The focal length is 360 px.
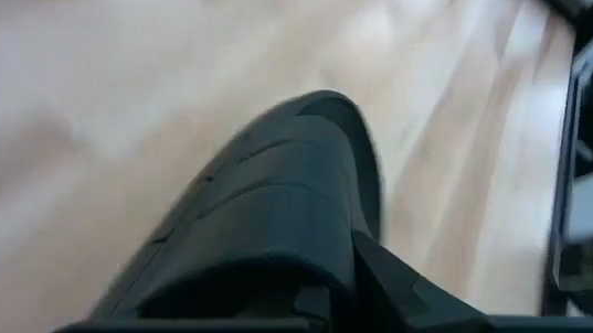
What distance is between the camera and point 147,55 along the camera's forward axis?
0.692 feet

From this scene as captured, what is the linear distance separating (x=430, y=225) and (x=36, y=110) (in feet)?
0.773

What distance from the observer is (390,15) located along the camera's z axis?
33.2cm

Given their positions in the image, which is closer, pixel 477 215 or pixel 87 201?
pixel 87 201

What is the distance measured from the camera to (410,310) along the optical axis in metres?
0.059

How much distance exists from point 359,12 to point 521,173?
7.94 inches

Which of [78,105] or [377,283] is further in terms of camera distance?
[78,105]

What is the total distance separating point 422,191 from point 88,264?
0.678 ft

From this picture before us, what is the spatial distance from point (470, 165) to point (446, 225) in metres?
0.068

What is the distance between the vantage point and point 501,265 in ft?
0.827

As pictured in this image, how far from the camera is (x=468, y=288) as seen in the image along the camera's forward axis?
0.759 feet

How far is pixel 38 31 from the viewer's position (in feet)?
0.625

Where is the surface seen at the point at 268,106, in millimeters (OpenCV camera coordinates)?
(-17, -38, 231)

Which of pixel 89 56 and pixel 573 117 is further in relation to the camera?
pixel 573 117

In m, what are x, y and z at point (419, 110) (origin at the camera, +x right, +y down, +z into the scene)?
(0.100, -0.045, 0.291)

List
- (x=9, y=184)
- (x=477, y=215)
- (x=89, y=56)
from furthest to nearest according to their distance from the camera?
(x=477, y=215) → (x=89, y=56) → (x=9, y=184)

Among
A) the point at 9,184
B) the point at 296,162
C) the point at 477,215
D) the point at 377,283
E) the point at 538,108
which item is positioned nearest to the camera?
the point at 377,283

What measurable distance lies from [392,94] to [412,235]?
11.6 cm

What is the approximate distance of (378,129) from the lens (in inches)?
10.33

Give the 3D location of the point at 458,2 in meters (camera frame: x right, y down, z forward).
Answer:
(0.180, -0.182, 0.398)

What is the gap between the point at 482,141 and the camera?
30.7cm

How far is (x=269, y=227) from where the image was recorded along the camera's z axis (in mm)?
78

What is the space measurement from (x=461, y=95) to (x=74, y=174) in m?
0.305
